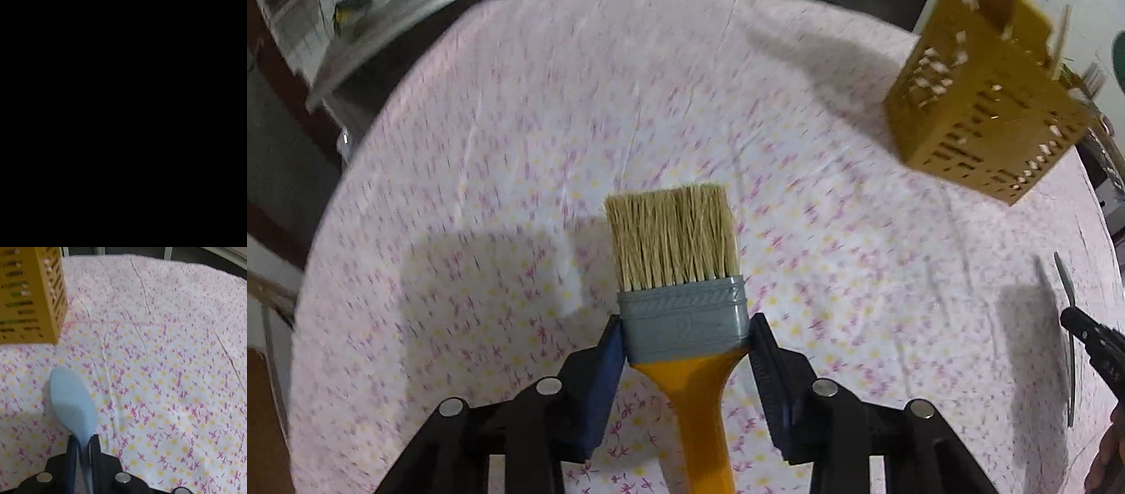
[request] Need depth of the spot at pixel (120,341) from the camera.
[reply] 0.203 m
[request] Need depth of the spot at pixel (193,255) from the camera.
[reply] 0.864 m
[request] Need depth of the spot at pixel (242,460) from the camera.
[reply] 0.137 m
